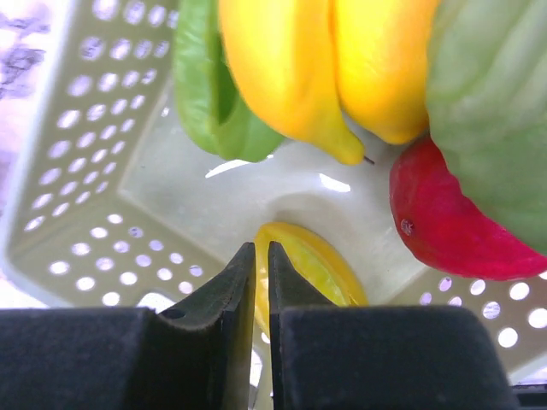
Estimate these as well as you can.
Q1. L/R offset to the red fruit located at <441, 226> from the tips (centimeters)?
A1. right by 6.5

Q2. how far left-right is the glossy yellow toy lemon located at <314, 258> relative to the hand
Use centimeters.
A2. right by 2.6

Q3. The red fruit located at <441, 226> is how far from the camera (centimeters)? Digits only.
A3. 11.9

